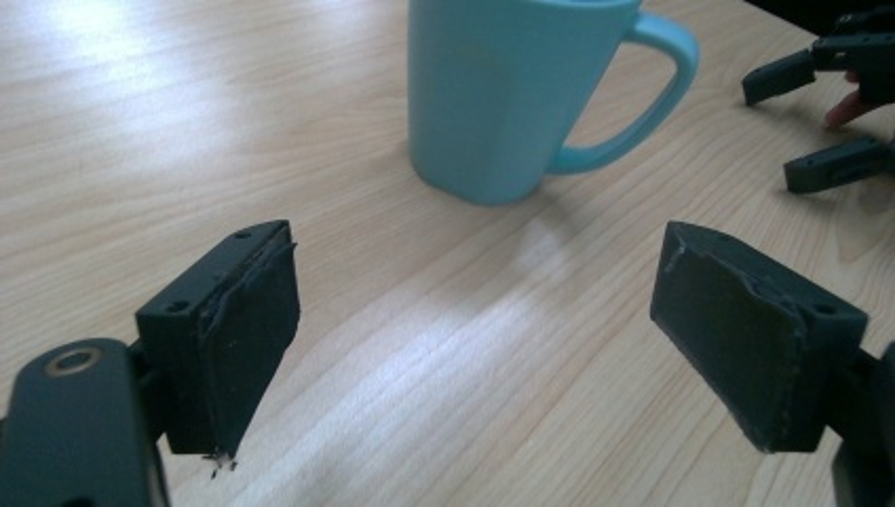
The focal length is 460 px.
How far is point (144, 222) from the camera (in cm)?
18.8
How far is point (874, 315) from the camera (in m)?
0.221
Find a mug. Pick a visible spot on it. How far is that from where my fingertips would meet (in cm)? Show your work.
Where the fingertips would meet: at (488, 261), depth ≈ 11.2 cm
Mug: at (522, 89), depth ≈ 16.7 cm
Ahead = object depth − fingertip depth = 16.7 − 11.2 = 5.5 cm
Right of the fingertips ≈ 1.7 cm
Down from the fingertips ≈ -6.2 cm
Total distance = √(ahead² + right² + down²) = √(5.5² + 1.7² + (-6.2)²) = 8.5 cm
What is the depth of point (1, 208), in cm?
18.2
